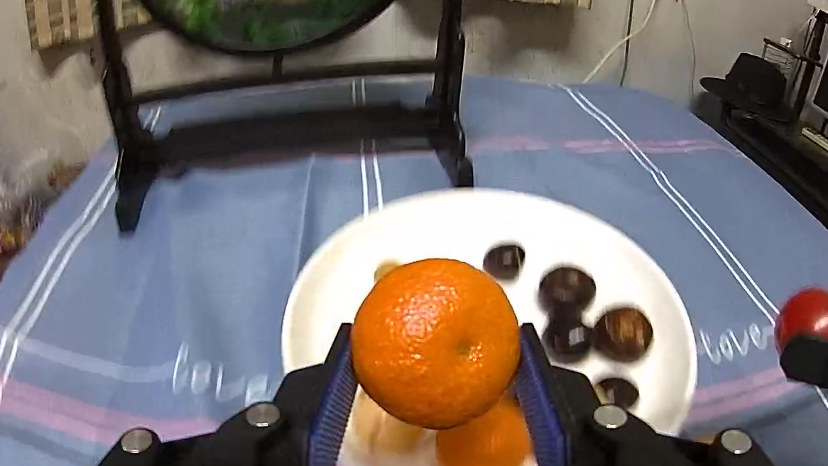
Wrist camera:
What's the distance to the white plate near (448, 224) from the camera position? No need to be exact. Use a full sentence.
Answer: The distance from the camera to the white plate near (448, 224) is 0.34 metres.
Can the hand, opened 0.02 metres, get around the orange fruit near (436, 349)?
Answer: no
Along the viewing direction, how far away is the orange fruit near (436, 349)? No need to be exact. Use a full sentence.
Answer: The distance between the lens and the orange fruit near (436, 349) is 0.10 metres.
